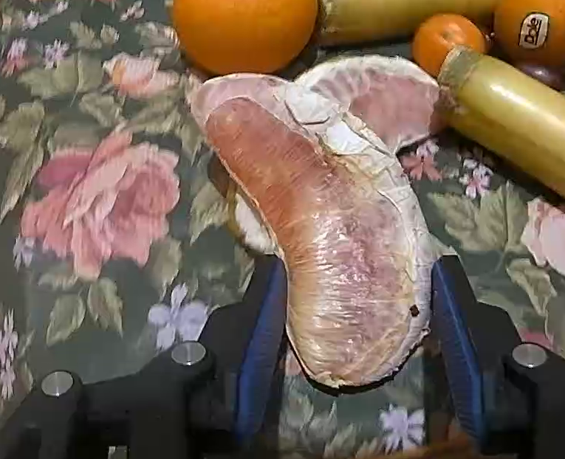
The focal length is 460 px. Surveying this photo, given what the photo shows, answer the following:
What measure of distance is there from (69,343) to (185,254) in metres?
0.050

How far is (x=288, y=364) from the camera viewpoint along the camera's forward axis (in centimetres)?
12.9

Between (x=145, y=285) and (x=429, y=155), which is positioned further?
(x=429, y=155)

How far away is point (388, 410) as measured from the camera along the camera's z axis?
4.77 inches

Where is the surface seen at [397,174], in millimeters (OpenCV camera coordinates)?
(32, -15, 125)

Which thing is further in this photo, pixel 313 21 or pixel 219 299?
pixel 313 21

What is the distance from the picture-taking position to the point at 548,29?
0.529ft

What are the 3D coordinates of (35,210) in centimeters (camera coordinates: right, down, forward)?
(-9.2, -0.3, 15.0)

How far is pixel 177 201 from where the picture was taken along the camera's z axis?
0.157m

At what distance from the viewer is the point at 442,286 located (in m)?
0.103

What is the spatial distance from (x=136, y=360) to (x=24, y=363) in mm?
43

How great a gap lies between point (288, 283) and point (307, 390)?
32mm

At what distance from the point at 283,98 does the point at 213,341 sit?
7.4 cm

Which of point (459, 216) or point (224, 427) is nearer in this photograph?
point (224, 427)

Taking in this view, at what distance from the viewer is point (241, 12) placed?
16.6 cm

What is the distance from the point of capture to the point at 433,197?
0.157m

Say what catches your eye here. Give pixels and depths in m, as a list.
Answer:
- plastic-wrapped pomelo segment (330, 224): 0.122 m

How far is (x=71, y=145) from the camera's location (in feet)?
0.541
